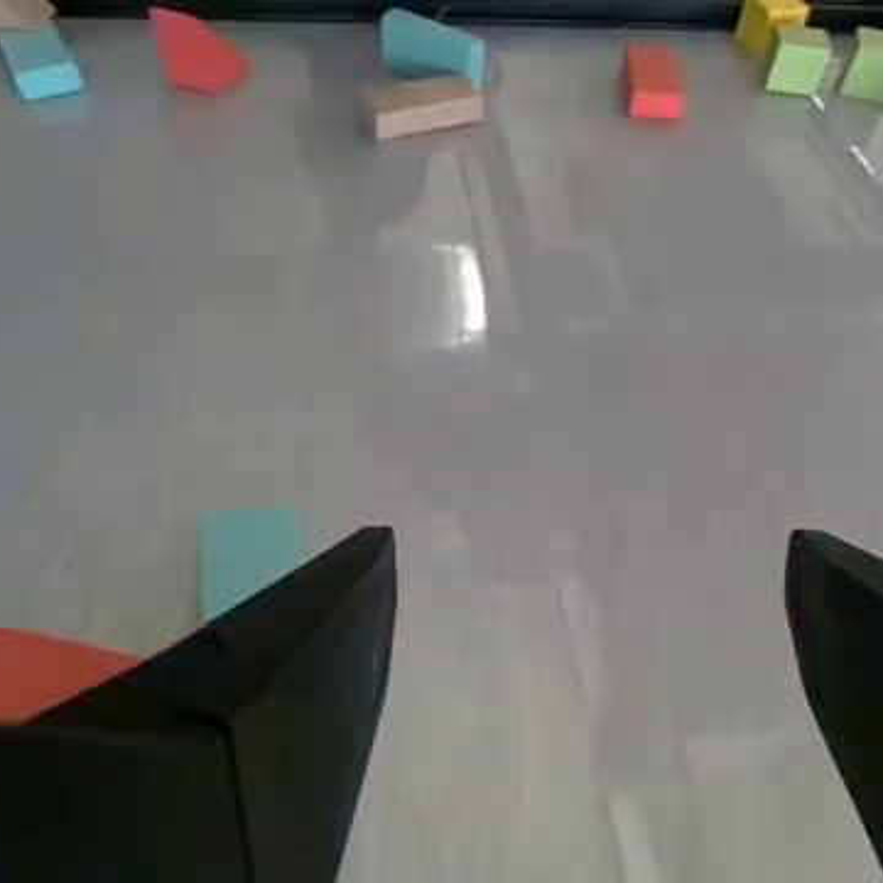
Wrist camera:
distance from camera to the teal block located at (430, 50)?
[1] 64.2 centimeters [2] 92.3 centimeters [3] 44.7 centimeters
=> 3
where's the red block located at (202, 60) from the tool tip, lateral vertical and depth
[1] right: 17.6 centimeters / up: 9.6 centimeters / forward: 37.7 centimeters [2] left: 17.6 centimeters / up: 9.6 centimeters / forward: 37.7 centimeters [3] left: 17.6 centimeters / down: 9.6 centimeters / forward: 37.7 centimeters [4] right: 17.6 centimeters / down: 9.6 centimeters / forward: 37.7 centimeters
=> 2
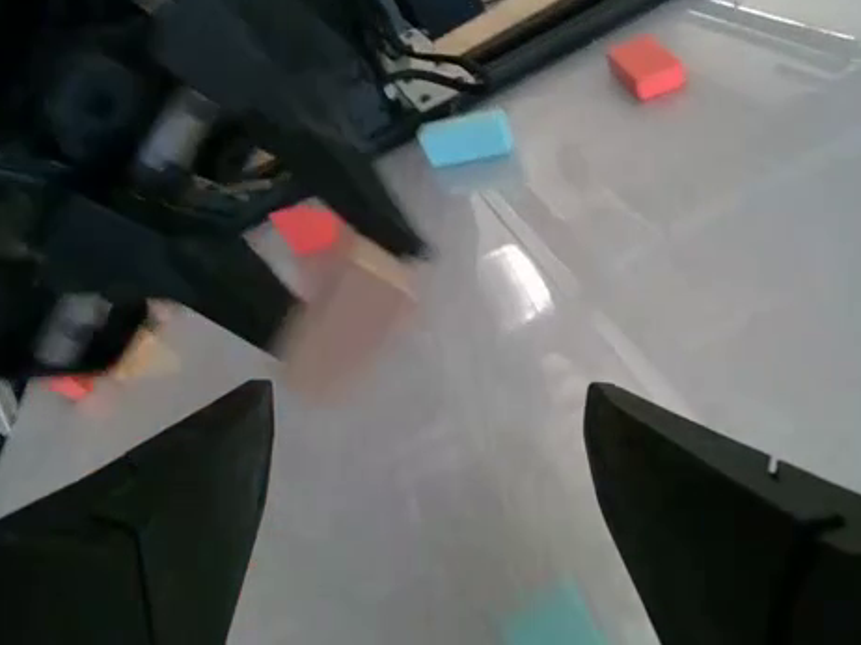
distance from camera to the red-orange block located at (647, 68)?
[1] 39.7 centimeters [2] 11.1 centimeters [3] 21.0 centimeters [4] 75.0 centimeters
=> 1
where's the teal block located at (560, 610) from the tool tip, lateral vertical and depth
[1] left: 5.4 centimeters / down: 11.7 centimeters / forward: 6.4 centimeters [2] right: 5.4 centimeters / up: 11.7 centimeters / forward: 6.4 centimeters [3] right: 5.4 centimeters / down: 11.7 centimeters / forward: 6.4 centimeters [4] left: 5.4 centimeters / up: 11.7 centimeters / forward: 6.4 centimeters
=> 3
